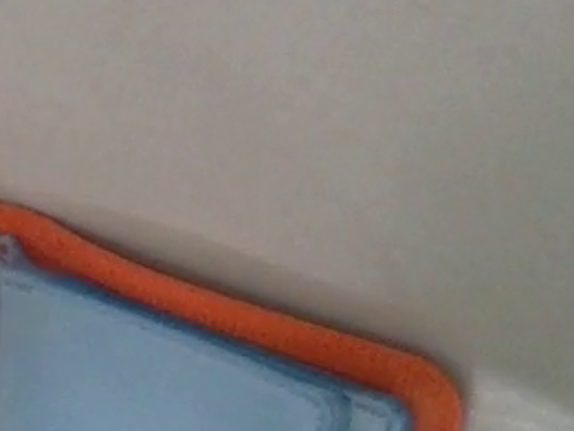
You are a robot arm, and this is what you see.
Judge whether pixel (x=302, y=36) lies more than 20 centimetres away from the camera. No
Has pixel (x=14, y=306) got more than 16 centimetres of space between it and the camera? No
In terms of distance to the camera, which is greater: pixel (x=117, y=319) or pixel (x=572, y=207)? Pixel (x=117, y=319)
